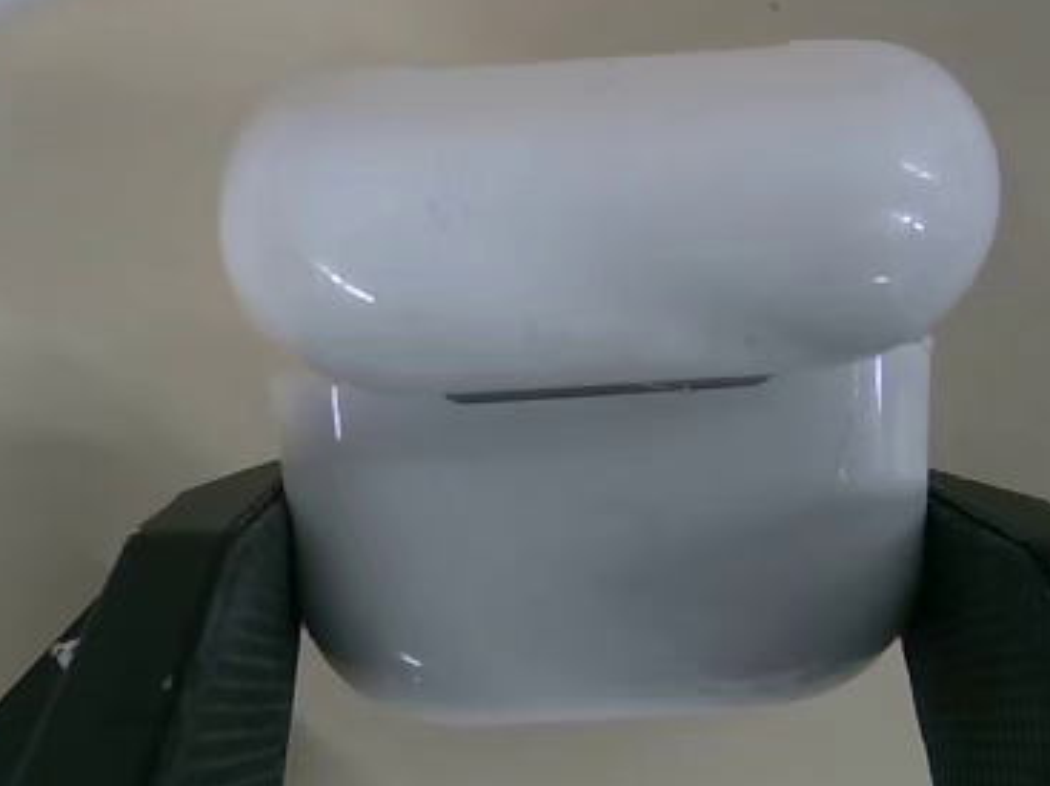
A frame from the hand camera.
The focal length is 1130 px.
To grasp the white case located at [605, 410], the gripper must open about 4.8 centimeters.
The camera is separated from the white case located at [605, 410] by 8.0 centimeters.
